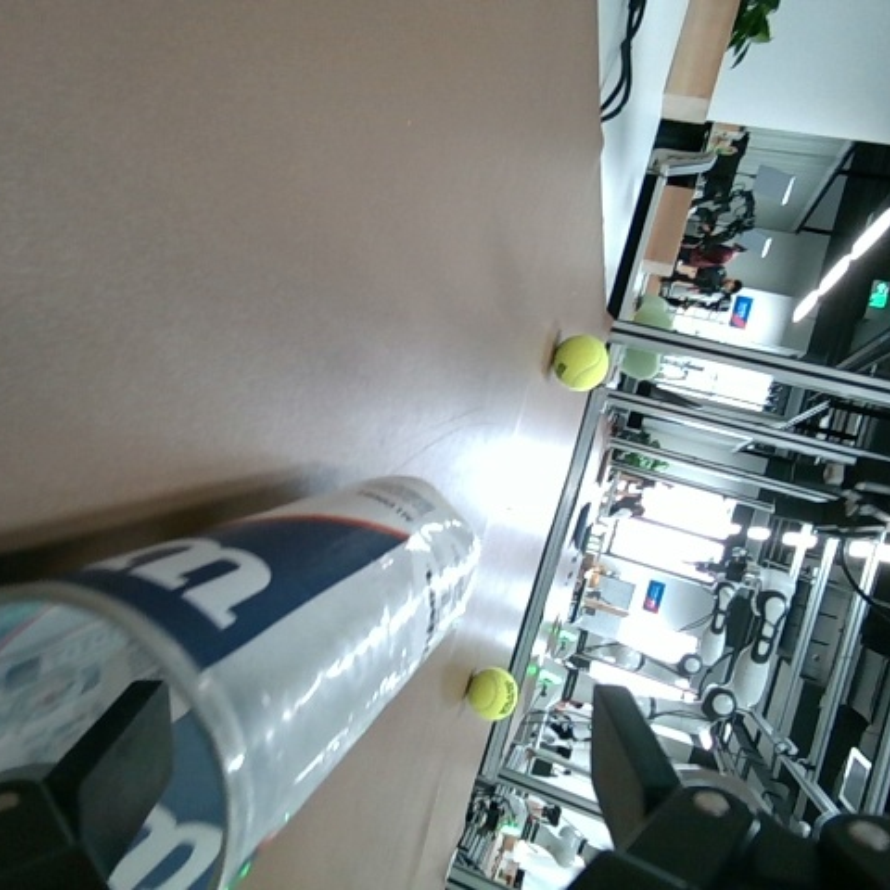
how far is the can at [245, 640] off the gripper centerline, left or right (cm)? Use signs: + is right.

-2.9

